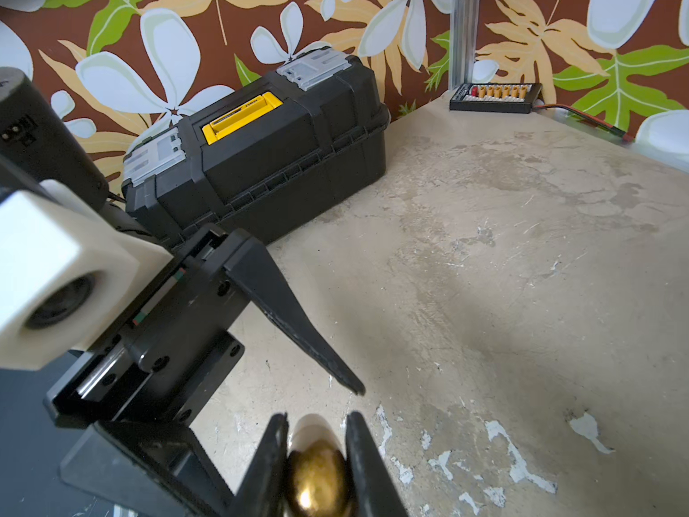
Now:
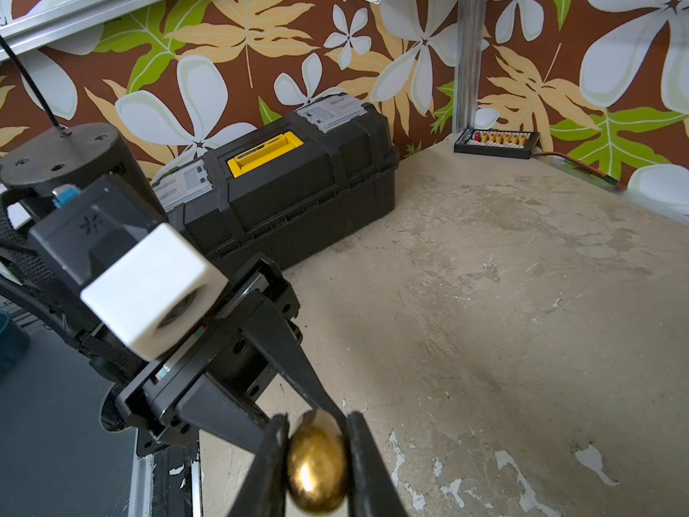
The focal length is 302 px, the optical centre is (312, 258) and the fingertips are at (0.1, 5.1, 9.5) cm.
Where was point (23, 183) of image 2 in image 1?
out of view
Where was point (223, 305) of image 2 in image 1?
[164, 285]
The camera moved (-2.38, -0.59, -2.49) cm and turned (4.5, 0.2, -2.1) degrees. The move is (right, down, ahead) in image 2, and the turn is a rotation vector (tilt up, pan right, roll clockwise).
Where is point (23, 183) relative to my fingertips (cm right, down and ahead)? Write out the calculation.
Same point in image 1: out of view, so can't triangulate
Estimated depth ~ 14.3 cm
Right of the camera ~ -13.8 cm
Down from the camera ~ -3.3 cm
Offset = (right, down, depth) - fingertips = (-13.8, -3.3, 14.3) - (0.1, 5.1, 9.5) = (-13.9, -8.4, 4.8) cm
If I closed now, would that point be between the fingertips? no
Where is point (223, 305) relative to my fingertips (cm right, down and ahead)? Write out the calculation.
Same point in image 1: (164, 285)
Lens distortion: small
With the camera's turn undone = (164, 285) rotated by (-4.5, -0.2, 2.1) degrees = (160, 304)
Parallax in x = 160 - 223 = -63 px
Pixels from centre = 160 - 312 = -152 px
Depth = (focal length * move right - pixels from centre * move ahead) / parallax = (302 * (-2.38) - (-152) * (-2.49)) / (-63) = (-718.76 - 378.48) / (-63) = -1097.24 / (-63) = 17.4 cm
Right of the camera ~ -5.2 cm
Down from the camera ~ 2.5 cm
Offset = (right, down, depth) - fingertips = (-5.2, 2.5, 17.4) - (0.1, 5.1, 9.5) = (-5.3, -2.6, 7.9) cm
If I closed now, would that point be between the fingertips? no
